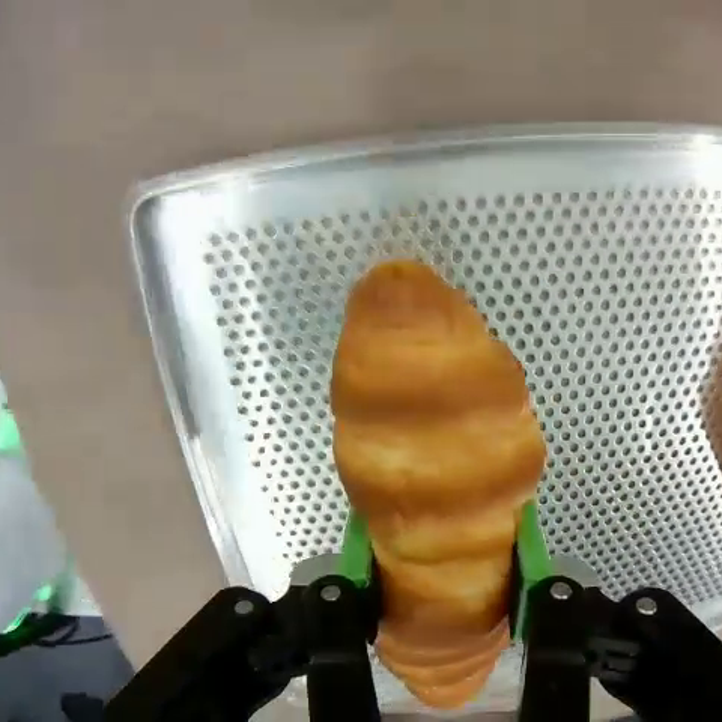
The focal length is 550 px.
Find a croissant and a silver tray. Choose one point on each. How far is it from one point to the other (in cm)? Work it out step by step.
Croissant: at (438, 444), depth ≈ 11.3 cm
Silver tray: at (623, 251), depth ≈ 22.9 cm
Difference in the image plane ≈ 10.6 cm
Depth difference = 22.9 - 11.3 = 11.6 cm
Total distance = sqrt(difference in the image plane^2 + depth difference^2) = sqrt(10.6^2 + 11.6^2) = 15.7 cm
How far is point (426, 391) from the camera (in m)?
0.113
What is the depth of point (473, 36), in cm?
19.4
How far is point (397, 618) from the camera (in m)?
0.119
